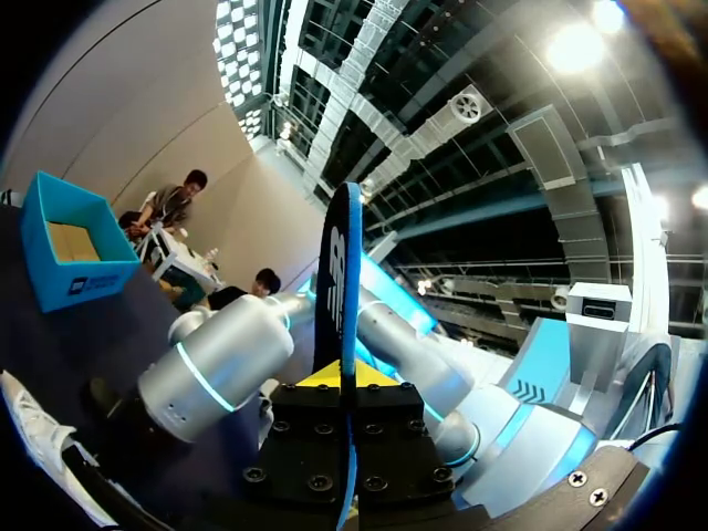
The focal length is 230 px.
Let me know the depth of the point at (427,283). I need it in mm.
About 7917 mm.
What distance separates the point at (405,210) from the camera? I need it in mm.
About 6671 mm.
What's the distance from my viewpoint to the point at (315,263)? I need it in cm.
About 222.7 cm.
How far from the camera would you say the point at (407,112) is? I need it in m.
About 4.004 m.
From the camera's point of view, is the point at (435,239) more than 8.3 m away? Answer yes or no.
No.
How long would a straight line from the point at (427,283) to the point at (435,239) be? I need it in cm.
About 193.4 cm.
